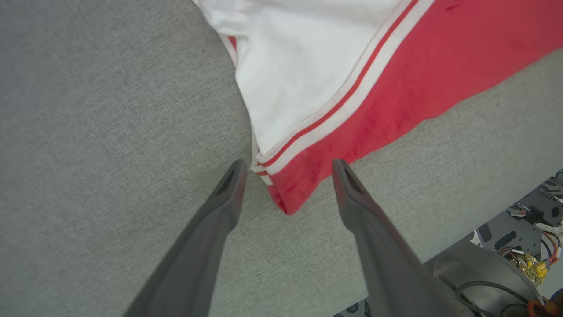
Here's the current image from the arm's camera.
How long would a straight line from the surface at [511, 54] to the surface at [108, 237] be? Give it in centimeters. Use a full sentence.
The surface at [511, 54] and the surface at [108, 237] sit about 32.9 cm from each other.

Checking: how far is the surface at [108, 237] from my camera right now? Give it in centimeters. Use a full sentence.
From the viewpoint of this photo, the surface at [108, 237] is 15.3 cm away.

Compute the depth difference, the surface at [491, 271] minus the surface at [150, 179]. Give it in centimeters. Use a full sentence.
The extra depth of the surface at [491, 271] over the surface at [150, 179] is 15.6 cm.

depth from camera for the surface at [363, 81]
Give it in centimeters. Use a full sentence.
Relative to the camera, the surface at [363, 81] sits at a depth of 13.3 cm.

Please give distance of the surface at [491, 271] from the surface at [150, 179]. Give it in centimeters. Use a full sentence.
The actual distance between the surface at [491, 271] and the surface at [150, 179] is close to 46.3 cm.

